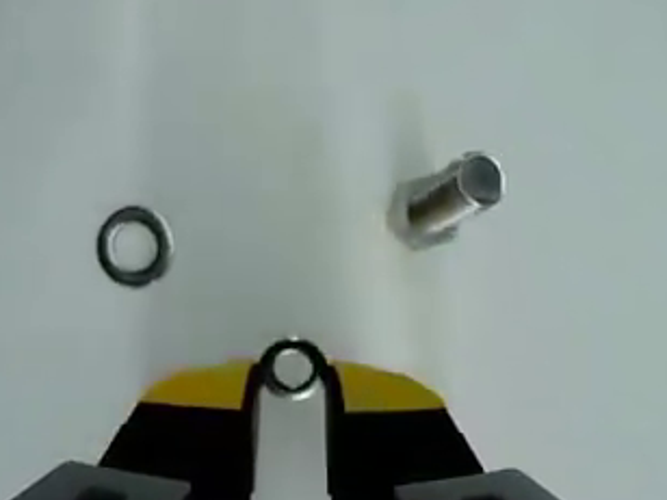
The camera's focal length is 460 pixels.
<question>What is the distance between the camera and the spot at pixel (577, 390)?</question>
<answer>I'd estimate 0.201 m.</answer>
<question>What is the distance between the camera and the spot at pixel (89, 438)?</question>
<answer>I'd estimate 0.178 m.</answer>
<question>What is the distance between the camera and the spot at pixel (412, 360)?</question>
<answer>I'd estimate 0.195 m.</answer>
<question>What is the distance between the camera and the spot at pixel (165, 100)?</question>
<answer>I'd estimate 0.195 m.</answer>
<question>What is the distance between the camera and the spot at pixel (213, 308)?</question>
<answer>I'd estimate 0.190 m.</answer>
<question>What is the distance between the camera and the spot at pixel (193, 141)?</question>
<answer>I'd estimate 0.195 m.</answer>
